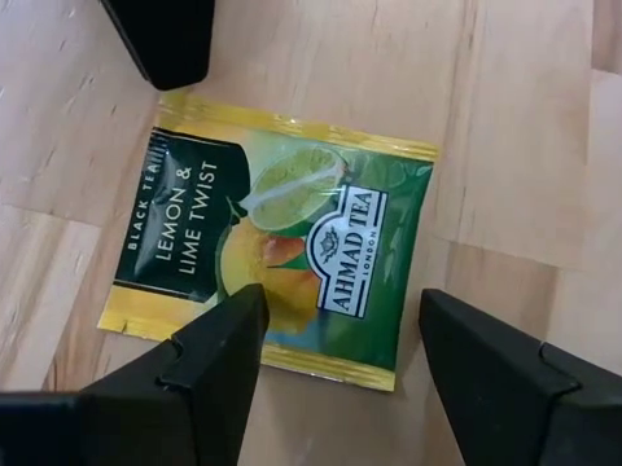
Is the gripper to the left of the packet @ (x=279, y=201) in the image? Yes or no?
No

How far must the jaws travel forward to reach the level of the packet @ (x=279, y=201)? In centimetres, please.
0.7 cm in the pointing direction.

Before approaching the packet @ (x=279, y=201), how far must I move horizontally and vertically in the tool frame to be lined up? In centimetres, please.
It's 1.8 cm left and 2.7 cm up.

